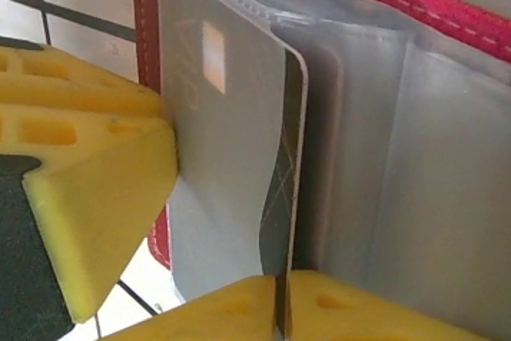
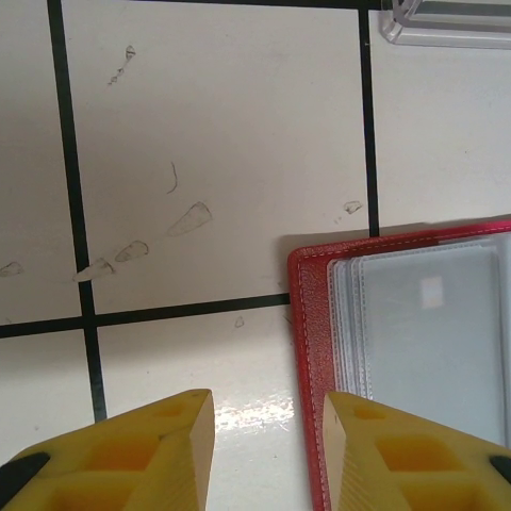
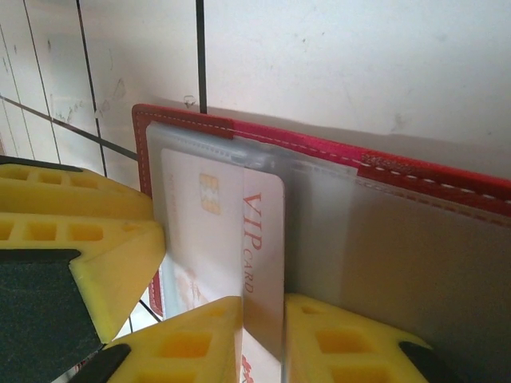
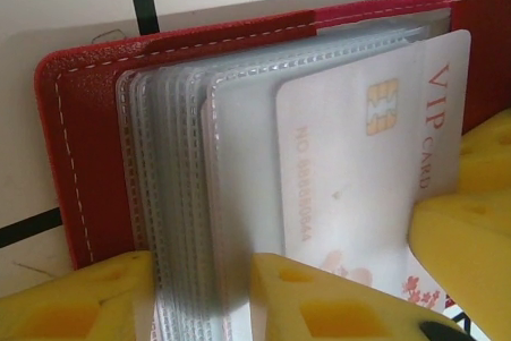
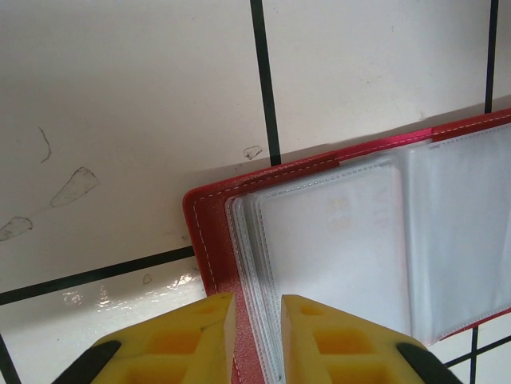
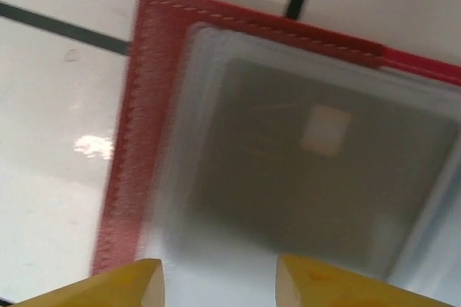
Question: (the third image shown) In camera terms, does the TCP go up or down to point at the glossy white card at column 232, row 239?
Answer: Up

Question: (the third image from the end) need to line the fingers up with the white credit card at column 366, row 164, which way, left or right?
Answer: Right

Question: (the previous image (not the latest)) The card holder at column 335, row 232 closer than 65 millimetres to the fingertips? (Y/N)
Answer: Y

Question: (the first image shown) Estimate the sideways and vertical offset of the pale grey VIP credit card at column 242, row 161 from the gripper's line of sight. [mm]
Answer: Left: 7 millimetres, then up: 14 millimetres

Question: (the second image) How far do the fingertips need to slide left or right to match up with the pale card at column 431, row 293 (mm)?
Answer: Right: 58 millimetres

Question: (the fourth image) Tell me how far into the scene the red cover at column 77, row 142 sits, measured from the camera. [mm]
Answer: About 80 millimetres

